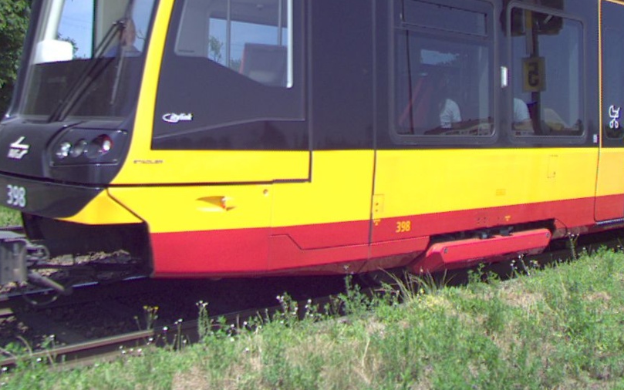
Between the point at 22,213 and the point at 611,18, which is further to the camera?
the point at 611,18

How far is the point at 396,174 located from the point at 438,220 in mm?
702

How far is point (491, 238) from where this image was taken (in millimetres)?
7032

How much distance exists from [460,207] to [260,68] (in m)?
2.35

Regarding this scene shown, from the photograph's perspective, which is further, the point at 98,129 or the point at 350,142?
the point at 350,142

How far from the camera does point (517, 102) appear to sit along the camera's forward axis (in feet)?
24.9

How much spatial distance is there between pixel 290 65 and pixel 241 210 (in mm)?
1017

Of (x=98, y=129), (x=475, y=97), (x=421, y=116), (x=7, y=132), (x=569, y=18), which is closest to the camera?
(x=98, y=129)

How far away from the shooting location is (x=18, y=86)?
17.0 feet

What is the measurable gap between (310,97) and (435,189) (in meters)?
1.55

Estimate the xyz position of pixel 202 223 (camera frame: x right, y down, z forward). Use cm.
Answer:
(-72, 18, 501)

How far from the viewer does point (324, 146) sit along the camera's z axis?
5.52 metres

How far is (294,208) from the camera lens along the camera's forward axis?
5425mm

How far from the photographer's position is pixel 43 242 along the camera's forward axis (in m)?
5.27

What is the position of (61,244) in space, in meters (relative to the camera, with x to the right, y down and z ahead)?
(-1.79, 0.34, 5.35)

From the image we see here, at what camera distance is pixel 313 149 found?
17.9ft

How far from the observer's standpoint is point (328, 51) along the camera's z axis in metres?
5.52

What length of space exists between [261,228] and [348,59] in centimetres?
134

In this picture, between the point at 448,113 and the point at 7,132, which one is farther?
the point at 448,113

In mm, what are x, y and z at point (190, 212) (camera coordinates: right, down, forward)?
(-788, 110, 4941)

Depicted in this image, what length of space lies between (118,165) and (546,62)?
617 centimetres

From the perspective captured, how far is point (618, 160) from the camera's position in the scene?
874 centimetres

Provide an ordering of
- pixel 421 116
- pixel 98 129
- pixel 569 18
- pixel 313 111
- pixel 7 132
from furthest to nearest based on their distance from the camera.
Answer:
pixel 569 18 → pixel 421 116 → pixel 313 111 → pixel 7 132 → pixel 98 129
